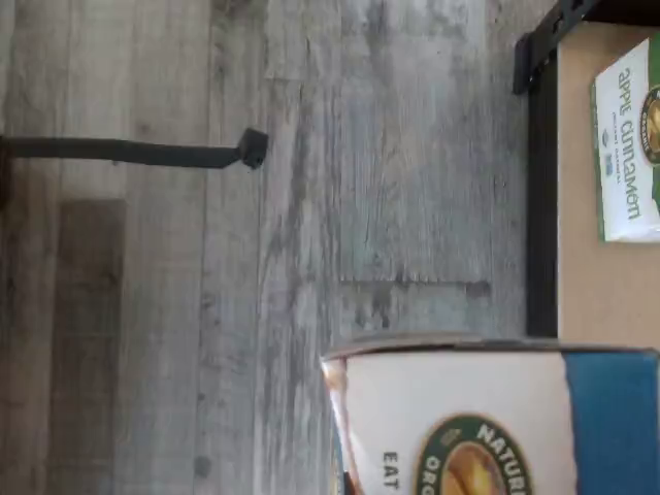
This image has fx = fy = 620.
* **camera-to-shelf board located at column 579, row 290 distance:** 18.1 inches
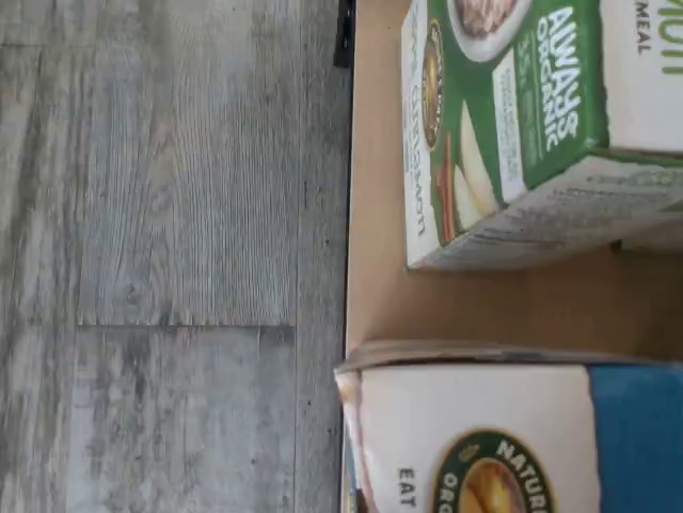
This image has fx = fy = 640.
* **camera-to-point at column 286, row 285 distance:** 15.8 inches
